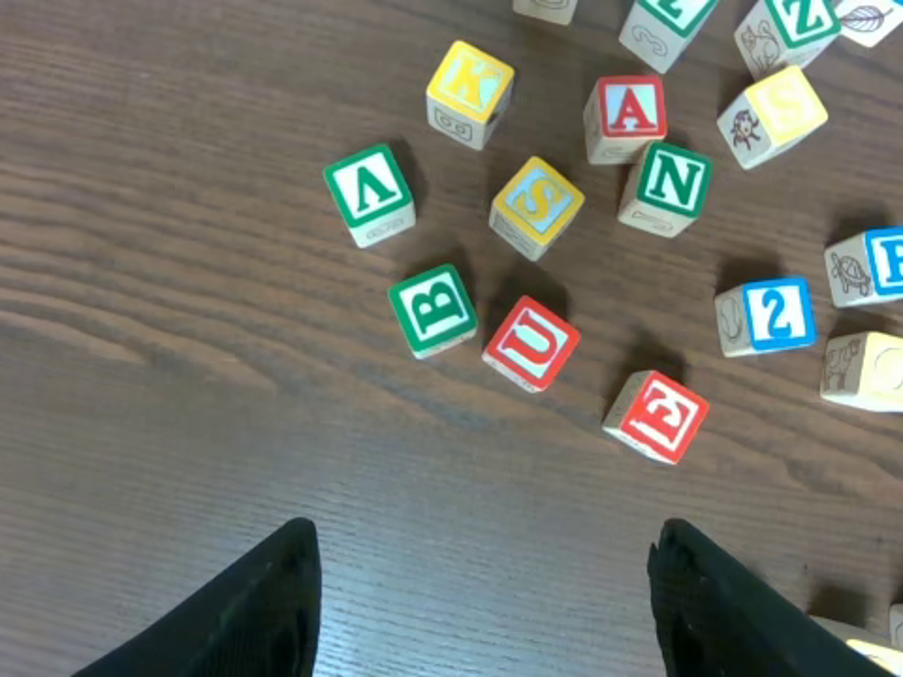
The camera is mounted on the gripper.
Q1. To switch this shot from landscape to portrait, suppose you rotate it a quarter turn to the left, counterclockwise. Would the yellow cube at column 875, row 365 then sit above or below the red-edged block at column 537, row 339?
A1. above

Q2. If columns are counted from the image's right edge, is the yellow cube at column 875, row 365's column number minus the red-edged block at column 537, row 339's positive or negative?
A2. negative

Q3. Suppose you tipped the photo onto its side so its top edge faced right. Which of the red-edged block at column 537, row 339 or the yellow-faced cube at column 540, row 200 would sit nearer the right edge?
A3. the yellow-faced cube

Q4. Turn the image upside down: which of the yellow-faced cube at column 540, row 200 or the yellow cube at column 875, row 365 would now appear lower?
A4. the yellow-faced cube

